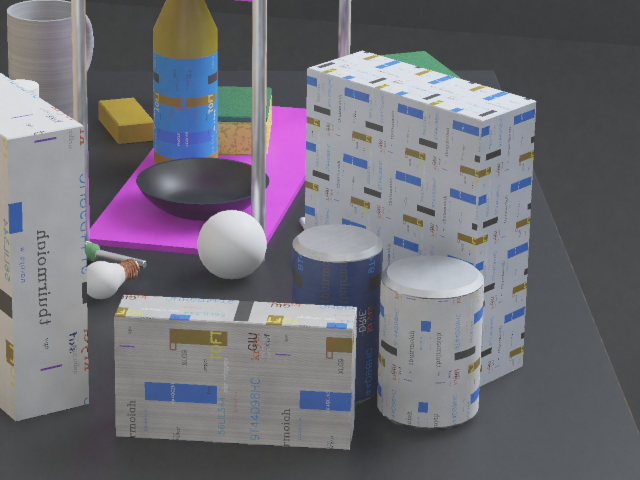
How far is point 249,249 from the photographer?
6.688 feet

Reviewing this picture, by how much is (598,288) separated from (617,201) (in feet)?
1.248

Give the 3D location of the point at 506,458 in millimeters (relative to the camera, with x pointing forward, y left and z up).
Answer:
(1773, -132, -154)

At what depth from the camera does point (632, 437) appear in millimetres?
1808

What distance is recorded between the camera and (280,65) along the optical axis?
4.832m

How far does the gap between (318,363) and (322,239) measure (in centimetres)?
11.0

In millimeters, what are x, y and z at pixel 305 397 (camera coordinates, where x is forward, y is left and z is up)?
(1768, 10, -111)

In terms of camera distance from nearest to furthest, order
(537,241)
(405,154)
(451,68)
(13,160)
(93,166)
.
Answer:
(13,160) < (405,154) < (537,241) < (93,166) < (451,68)

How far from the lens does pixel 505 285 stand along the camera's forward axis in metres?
1.870

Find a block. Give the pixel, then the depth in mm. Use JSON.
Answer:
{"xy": [126, 121], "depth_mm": 2367}

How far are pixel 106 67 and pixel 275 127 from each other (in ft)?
7.994

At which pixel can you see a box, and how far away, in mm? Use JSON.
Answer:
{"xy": [428, 177], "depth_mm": 1844}

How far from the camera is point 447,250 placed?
185.0 cm

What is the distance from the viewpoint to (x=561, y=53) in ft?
16.185

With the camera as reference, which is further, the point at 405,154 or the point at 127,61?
the point at 127,61

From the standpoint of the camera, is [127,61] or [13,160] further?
[127,61]

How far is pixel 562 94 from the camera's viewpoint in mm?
4697

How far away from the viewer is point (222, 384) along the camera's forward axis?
1770 mm

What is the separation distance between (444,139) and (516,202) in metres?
0.077
